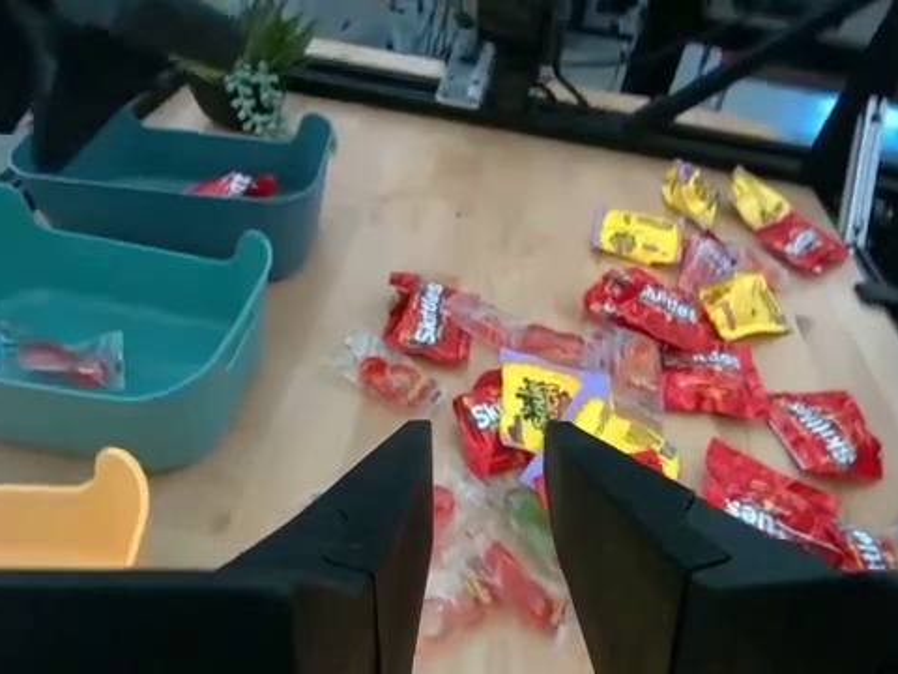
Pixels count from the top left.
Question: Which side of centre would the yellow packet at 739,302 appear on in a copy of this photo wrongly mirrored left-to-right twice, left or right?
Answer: Right

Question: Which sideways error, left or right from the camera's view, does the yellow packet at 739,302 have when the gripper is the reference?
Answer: Right

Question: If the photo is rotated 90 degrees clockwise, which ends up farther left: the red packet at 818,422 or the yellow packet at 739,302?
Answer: The red packet

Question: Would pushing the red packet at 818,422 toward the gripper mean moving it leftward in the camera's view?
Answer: Yes

